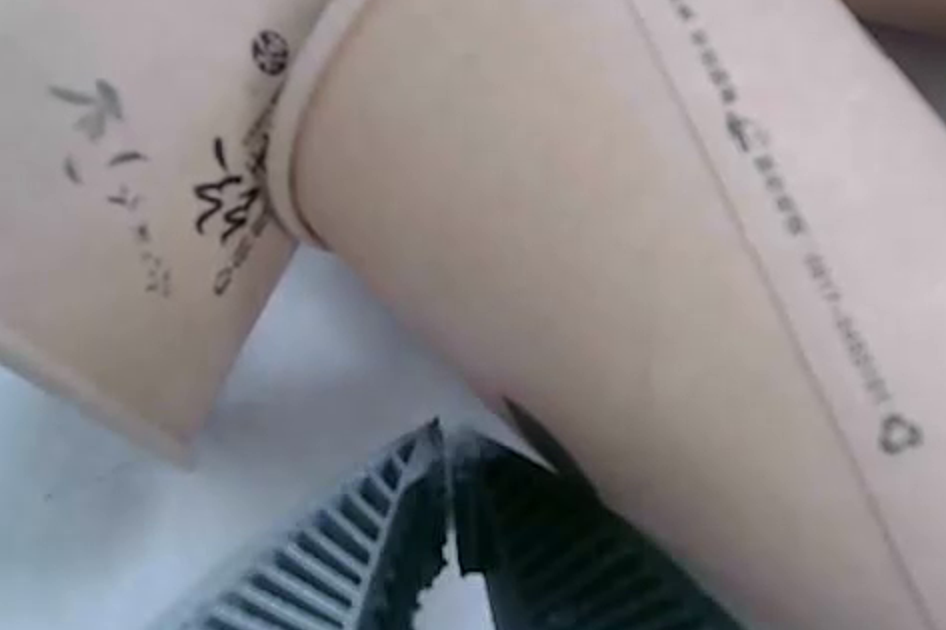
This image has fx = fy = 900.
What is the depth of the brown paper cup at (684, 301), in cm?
10.6
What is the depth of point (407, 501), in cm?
11.3
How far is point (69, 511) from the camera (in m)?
0.18
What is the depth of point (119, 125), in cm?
10.7
